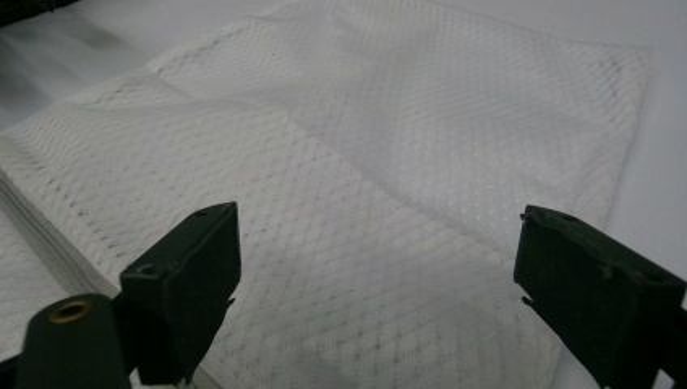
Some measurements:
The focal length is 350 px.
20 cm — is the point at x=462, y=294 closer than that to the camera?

yep

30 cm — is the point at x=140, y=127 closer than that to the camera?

yep

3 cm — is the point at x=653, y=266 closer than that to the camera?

nope

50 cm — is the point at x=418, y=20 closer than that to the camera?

yep

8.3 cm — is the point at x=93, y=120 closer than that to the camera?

nope

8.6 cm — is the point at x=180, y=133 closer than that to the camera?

nope

